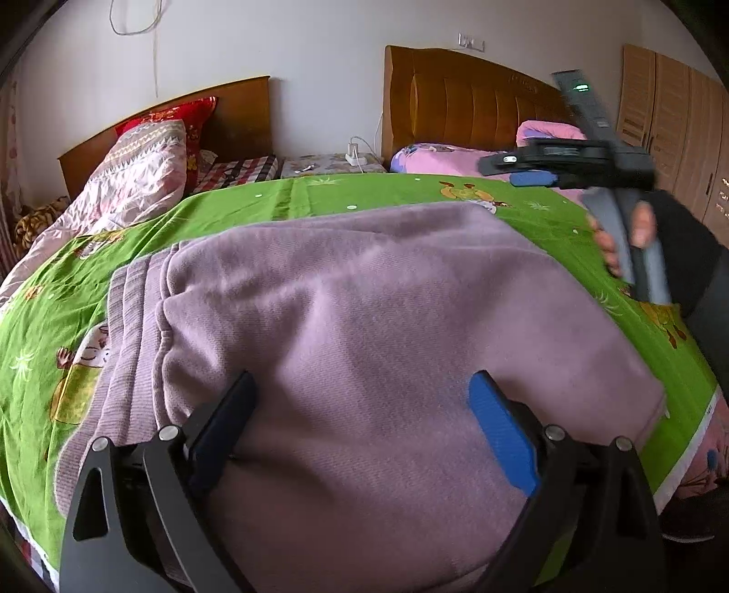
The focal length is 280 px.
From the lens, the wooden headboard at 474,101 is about 46.5 inches away.
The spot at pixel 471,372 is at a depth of 4.6 inches.
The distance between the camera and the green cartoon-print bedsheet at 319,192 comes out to 15.6 inches.
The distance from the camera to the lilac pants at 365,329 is 5.0 inches.
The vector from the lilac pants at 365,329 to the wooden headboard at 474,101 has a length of 65.1 inches.
